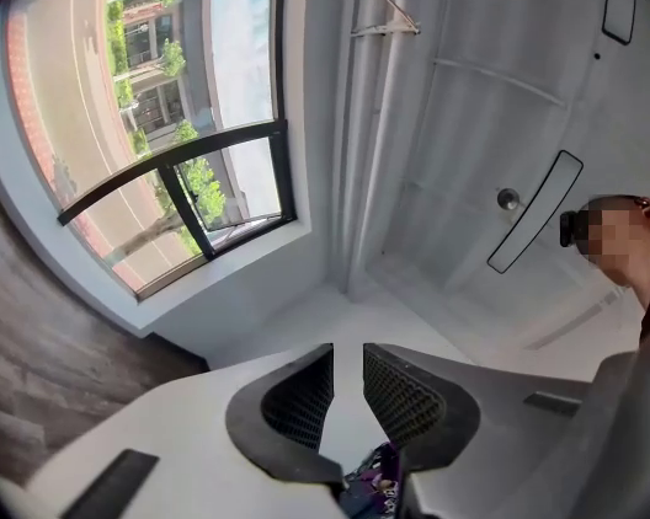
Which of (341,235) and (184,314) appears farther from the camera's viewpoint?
(341,235)

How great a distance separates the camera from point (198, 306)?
4.526ft

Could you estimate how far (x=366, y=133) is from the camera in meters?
0.972

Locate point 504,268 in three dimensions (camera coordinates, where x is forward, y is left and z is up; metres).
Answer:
(1.218, -1.586, -0.090)

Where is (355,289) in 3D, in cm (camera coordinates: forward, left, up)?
(217.5, -35.5, -36.3)

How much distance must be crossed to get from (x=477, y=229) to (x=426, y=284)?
1.133 meters

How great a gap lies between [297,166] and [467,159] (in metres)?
1.685

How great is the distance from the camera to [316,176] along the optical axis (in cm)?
135.6

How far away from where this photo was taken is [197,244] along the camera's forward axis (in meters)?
1.373

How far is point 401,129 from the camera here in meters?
1.440

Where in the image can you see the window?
[166,176]

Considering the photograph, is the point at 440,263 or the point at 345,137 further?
the point at 440,263

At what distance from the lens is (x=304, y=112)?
959mm

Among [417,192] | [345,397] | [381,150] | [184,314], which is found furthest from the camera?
[417,192]

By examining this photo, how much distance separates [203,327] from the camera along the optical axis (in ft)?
5.084

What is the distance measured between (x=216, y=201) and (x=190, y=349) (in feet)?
4.827

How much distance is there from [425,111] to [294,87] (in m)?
1.426

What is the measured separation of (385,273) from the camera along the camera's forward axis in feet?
8.835
